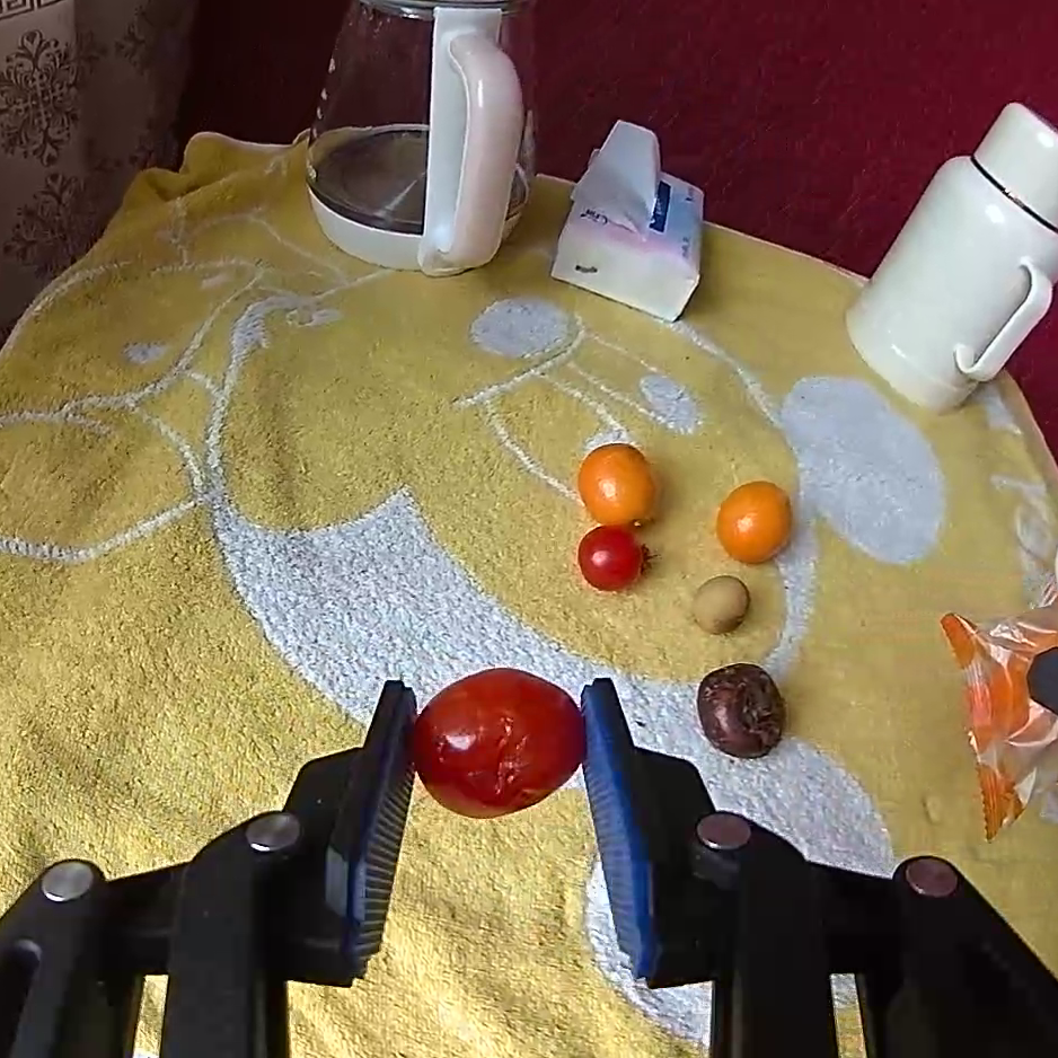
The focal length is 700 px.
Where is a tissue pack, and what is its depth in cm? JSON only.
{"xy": [632, 234], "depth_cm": 40.8}
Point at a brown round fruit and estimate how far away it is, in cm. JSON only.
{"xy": [739, 697], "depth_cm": 27.0}
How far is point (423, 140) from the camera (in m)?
0.372
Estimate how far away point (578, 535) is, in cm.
32.9
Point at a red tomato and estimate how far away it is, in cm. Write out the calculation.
Location: (501, 738)
Edges: (423, 782), (572, 699)
Size in the image = √((572 − 423)² + (782 − 699)²) = 171 px
Physical size ≈ 2.9 cm
Depth = focal length × physical size / size in the image = 700 × 2.9 / 171 = 11.9 cm
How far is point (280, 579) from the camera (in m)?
0.285
